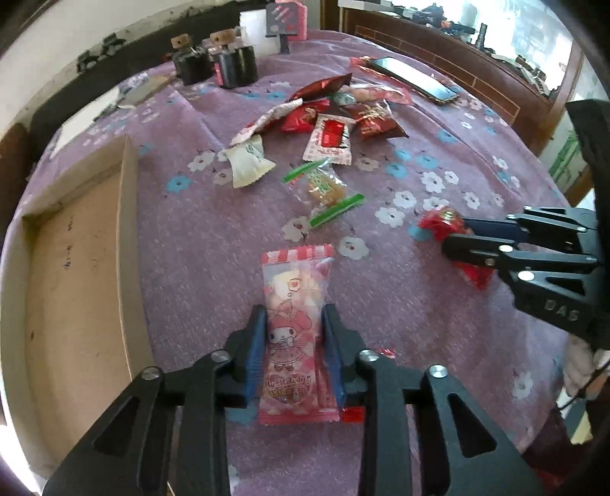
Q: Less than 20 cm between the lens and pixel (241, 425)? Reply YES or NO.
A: YES
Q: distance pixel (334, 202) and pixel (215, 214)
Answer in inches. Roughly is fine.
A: roughly 3 in
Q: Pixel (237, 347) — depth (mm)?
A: About 84 mm.
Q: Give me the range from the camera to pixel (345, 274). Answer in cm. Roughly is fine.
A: That's 14 cm.
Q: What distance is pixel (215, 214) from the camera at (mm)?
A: 165 mm from the camera.
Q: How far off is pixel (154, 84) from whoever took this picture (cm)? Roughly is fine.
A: That's 32 cm.
